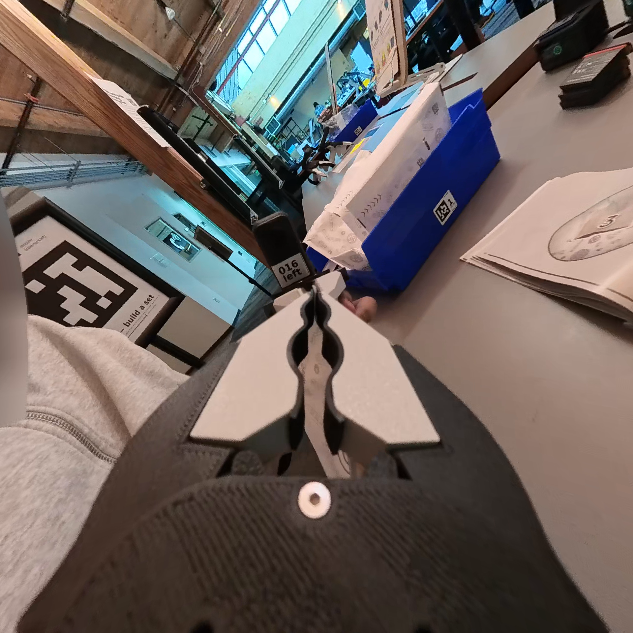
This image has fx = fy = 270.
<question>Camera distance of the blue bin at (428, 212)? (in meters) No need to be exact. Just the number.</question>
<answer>0.37</answer>
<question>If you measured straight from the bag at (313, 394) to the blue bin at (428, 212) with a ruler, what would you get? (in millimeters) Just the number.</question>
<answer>304</answer>
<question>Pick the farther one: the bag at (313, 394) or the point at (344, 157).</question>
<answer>point at (344, 157)</answer>
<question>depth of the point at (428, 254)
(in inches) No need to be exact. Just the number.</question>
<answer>15</answer>
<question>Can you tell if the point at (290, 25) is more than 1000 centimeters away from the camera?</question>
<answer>nope</answer>
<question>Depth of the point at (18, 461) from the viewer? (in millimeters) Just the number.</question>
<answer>173</answer>
